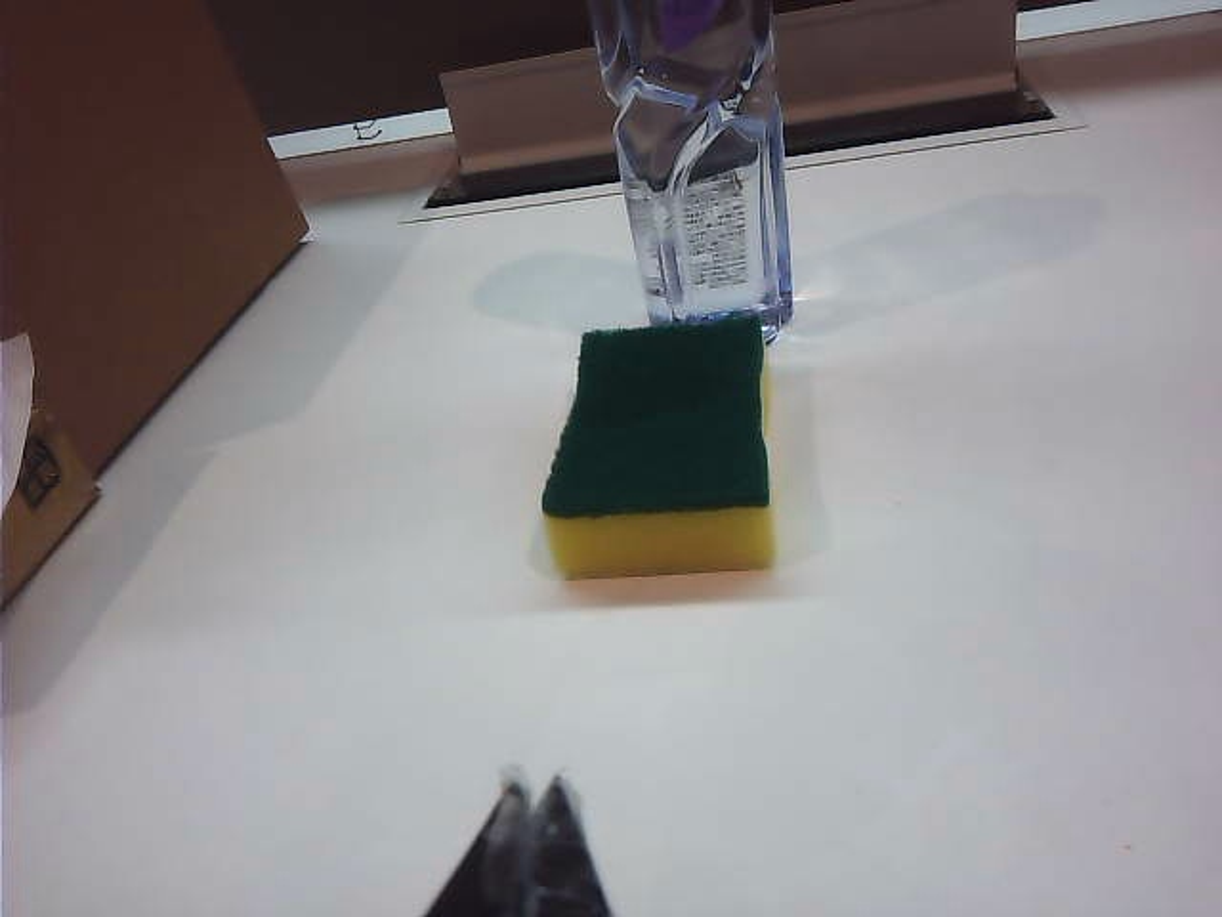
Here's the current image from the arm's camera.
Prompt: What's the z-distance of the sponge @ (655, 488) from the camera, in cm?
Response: About 26.1 cm

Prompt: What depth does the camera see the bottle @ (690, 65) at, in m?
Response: About 0.287 m

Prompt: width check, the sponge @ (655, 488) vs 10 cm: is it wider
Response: No

